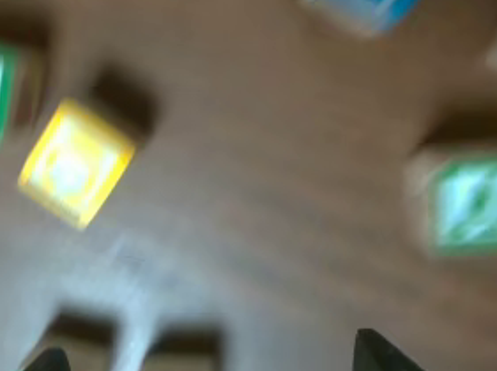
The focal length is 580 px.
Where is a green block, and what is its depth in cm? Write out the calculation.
Pixel: (487, 189)
Endpoints: (483, 158), (487, 252)
Span in the image = sqrt((487 - 483)^2 + (252 - 158)^2) = 94 px
Physical span ≈ 3.1 cm
Depth = focal length * physical span / span in the image = 580 * 3.1 / 94 = 19.1 cm
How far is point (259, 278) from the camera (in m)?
0.227
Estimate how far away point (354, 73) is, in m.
0.209
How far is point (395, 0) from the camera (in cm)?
17.5
